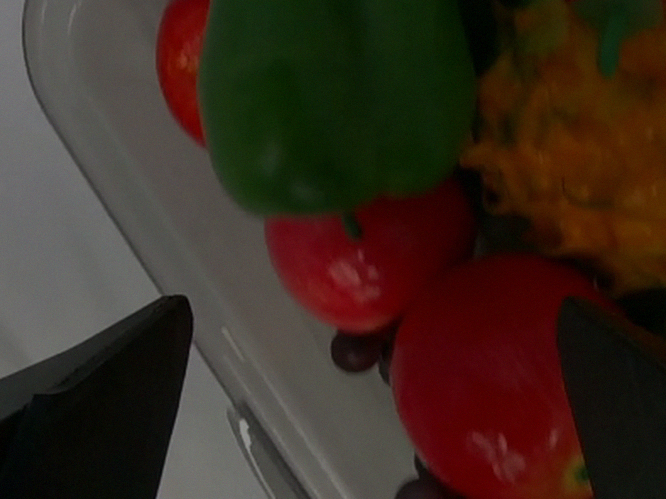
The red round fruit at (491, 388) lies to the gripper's right.
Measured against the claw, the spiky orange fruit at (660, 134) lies right.
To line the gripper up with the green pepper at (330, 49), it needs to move 1.0cm left.
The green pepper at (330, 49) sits 15.8cm from the camera.
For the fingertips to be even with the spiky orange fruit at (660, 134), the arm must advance 4.2cm.
